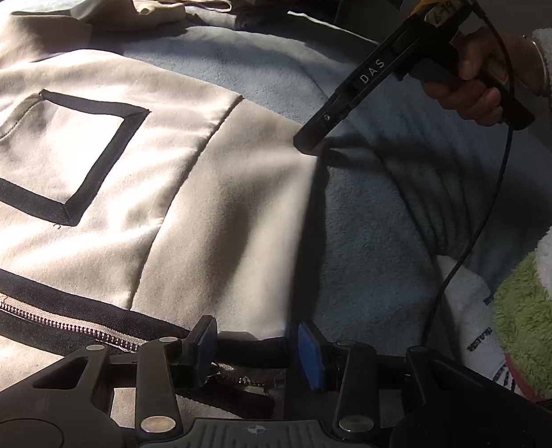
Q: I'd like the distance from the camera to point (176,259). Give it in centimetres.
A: About 18.2 cm
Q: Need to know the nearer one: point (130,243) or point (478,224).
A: Point (130,243)
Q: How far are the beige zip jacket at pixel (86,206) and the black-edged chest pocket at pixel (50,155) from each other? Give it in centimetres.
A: About 6.5 cm
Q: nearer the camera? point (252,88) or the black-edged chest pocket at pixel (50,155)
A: The black-edged chest pocket at pixel (50,155)
